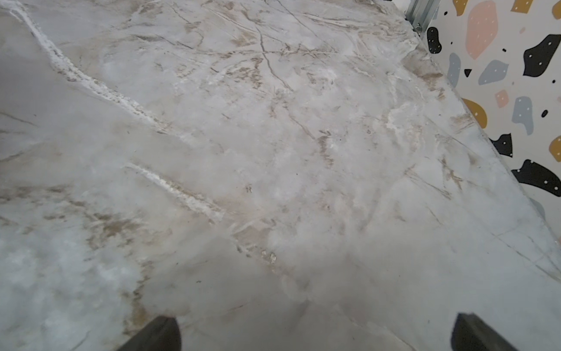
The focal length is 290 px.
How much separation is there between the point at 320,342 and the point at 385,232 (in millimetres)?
76

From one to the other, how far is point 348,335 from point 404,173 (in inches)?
4.72

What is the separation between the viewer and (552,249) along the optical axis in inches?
7.56

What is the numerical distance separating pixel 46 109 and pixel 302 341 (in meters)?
0.212

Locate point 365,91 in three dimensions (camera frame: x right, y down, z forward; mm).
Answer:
(83, -76, 270)

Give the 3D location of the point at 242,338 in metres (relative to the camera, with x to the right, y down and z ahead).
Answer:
(-0.017, 0.073, 0.147)

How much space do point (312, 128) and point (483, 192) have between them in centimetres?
14.5

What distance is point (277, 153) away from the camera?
21.3 cm

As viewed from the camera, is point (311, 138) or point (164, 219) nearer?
point (164, 219)

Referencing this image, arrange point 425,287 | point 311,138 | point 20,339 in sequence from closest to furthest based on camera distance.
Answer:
point 20,339, point 425,287, point 311,138

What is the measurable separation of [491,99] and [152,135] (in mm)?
366

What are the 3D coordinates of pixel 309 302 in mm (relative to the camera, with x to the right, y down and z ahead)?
(17, 63, 158)

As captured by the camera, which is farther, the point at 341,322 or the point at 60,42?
the point at 60,42

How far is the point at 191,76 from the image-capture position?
250 mm

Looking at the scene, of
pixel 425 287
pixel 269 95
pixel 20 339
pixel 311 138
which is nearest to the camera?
pixel 20 339

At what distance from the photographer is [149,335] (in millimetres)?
89

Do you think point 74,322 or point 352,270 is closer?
point 74,322

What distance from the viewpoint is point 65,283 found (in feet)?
0.507

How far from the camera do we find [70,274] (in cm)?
15.7

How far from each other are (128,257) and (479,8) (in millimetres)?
440

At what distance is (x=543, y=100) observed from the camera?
262 millimetres

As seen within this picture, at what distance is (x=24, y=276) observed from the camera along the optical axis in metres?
0.155

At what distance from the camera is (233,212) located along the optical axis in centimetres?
18.4
